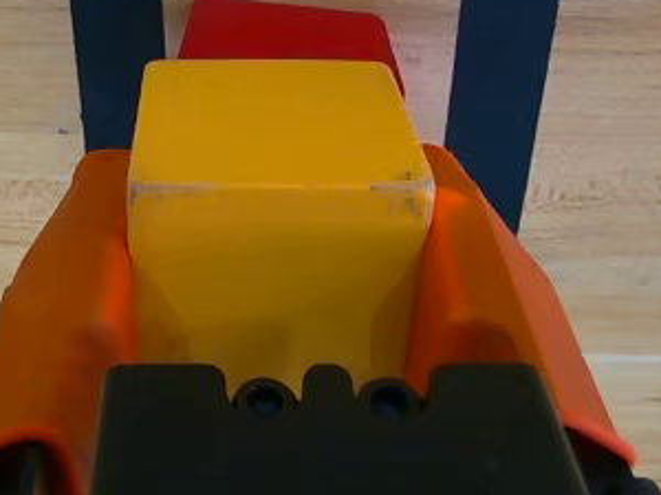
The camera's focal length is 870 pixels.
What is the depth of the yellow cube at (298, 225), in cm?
11.9
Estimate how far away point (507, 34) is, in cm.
18.0
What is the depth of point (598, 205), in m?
0.20
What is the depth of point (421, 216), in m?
0.12
